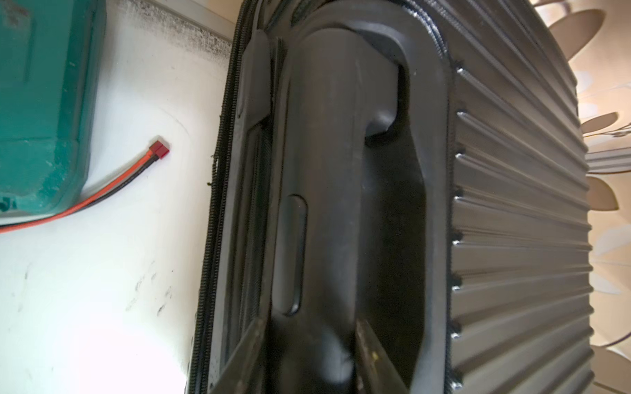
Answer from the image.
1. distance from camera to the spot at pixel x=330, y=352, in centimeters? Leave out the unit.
8
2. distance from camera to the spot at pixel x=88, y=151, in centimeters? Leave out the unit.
18
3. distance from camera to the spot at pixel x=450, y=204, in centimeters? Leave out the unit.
11
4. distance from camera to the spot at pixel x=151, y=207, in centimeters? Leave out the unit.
22
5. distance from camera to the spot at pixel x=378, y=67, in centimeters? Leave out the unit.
10
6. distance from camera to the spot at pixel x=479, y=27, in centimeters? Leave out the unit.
14
